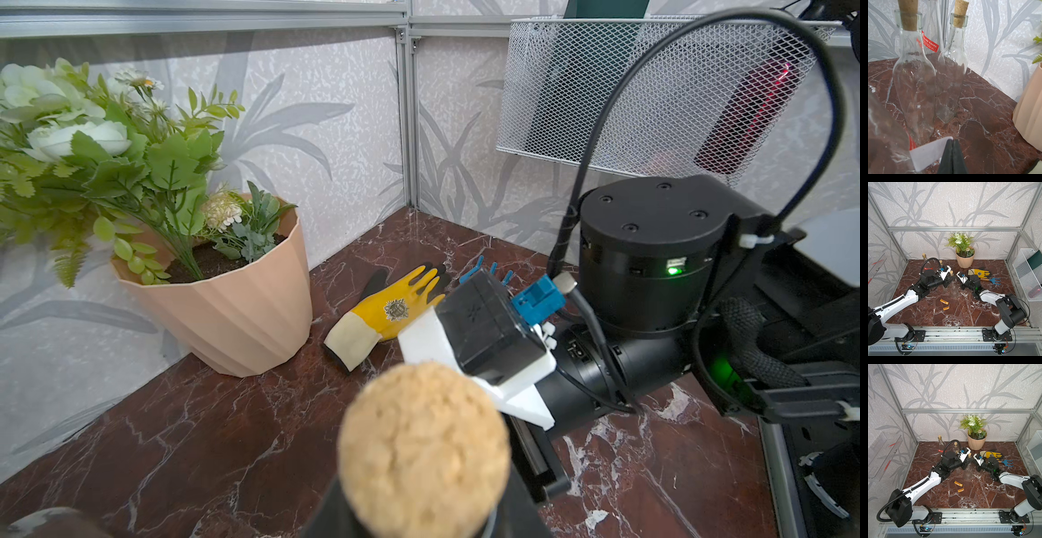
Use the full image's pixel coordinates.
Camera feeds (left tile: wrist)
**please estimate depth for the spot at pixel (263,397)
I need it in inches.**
Estimated at 16 in.

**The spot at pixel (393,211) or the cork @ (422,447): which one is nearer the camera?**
It's the cork @ (422,447).

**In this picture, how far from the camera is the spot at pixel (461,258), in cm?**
64 cm from the camera.

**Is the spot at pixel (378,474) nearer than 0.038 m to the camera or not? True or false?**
False

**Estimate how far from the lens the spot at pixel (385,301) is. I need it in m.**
The spot at pixel (385,301) sits about 0.51 m away.

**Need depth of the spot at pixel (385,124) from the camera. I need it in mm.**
Close to 705 mm.

